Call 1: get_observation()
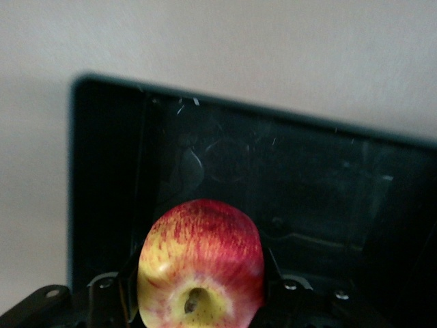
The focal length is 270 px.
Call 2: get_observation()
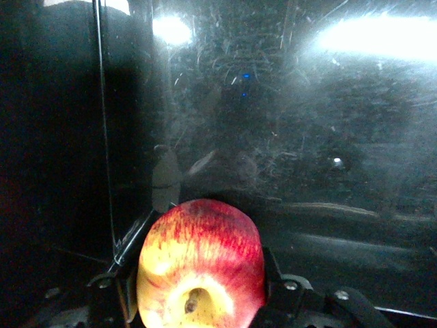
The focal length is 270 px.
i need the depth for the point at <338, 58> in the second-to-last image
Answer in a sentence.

It's 22.5 cm away.

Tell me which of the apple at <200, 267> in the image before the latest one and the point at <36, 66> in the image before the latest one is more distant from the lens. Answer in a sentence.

The more distant is the point at <36, 66> in the image before the latest one.

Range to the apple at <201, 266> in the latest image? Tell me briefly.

11.7 cm or so.

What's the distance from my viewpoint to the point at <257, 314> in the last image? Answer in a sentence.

The point at <257, 314> in the last image sits about 8.7 cm away.

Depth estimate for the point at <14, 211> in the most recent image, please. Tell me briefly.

Looks like 11.8 cm.

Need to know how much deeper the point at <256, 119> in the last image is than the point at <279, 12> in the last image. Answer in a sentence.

It's 2.2 cm farther away.

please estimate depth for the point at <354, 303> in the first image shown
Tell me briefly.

Depth: 9.9 cm.

